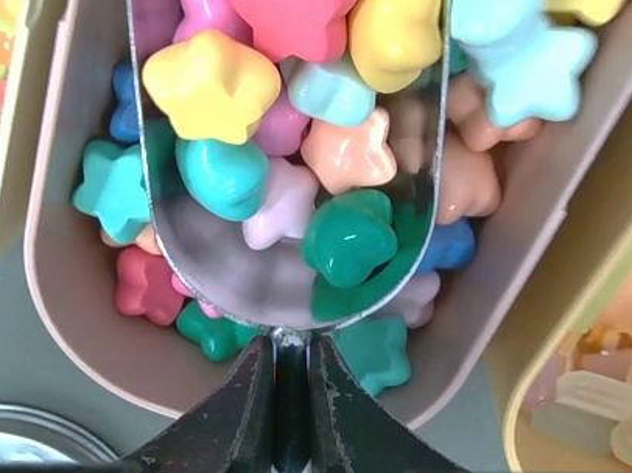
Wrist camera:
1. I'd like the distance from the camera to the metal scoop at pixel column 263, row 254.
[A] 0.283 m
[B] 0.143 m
B
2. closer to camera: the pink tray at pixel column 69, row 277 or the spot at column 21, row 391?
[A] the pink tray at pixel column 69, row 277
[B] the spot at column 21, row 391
A
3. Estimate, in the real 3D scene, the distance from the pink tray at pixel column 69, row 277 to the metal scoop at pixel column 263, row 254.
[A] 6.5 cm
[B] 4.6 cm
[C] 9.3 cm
B
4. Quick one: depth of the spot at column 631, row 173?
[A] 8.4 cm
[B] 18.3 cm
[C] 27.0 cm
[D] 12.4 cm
D
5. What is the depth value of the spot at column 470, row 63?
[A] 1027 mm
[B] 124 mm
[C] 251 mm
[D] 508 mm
B
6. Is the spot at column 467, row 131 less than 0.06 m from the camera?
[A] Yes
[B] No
B
